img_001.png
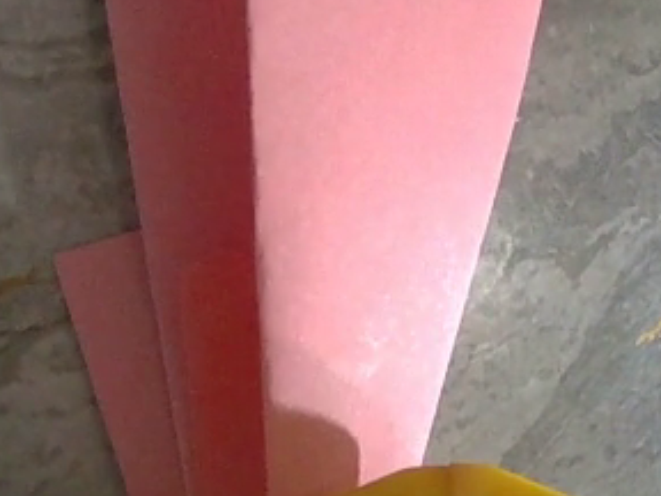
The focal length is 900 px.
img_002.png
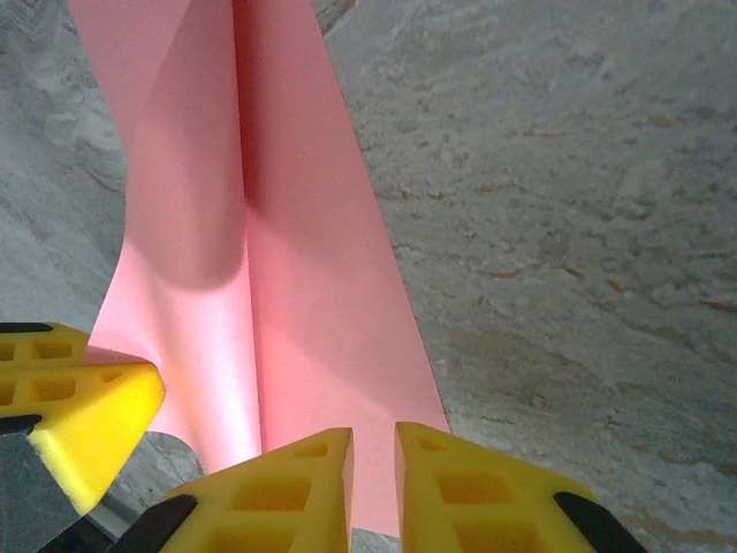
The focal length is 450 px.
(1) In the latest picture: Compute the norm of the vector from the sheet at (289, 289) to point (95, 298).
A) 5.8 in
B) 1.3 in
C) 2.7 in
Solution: A
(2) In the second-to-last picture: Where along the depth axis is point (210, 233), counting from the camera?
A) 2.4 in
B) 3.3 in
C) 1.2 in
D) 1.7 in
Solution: B
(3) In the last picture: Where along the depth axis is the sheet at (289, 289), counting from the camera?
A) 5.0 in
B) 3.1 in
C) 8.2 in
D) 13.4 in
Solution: A
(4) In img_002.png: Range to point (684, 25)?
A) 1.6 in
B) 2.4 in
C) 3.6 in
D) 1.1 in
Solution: B
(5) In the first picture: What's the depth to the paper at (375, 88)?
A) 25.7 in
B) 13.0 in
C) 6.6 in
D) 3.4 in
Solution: D
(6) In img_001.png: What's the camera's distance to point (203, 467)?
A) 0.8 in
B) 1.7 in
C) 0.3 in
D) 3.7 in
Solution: D
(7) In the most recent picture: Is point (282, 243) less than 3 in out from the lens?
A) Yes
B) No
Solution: B
